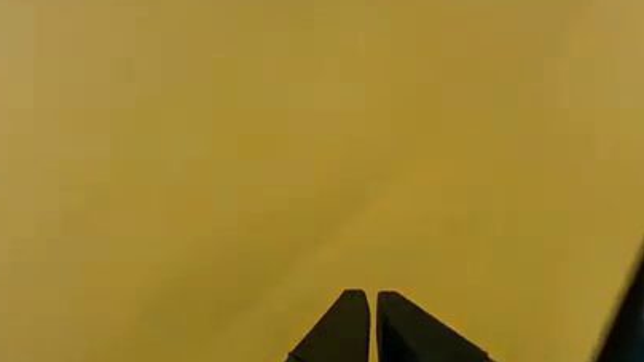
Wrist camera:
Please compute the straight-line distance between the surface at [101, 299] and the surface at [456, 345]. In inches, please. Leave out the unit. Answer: 3.3
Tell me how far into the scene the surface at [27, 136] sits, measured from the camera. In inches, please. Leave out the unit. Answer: 4.8
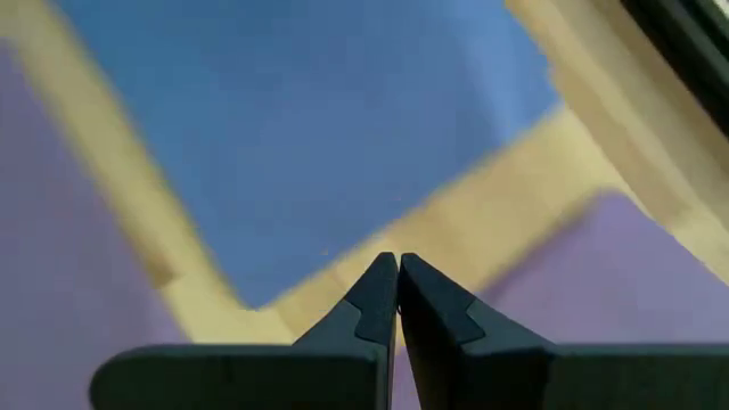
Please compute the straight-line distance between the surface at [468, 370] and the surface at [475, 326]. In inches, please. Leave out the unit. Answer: 0.4
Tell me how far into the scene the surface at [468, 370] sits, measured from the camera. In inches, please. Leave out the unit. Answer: 2.2
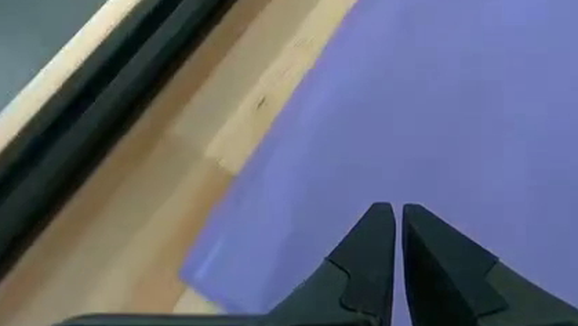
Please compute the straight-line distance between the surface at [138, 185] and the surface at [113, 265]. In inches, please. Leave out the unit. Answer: 1.2
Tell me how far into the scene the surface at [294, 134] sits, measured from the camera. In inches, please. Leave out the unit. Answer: 7.2
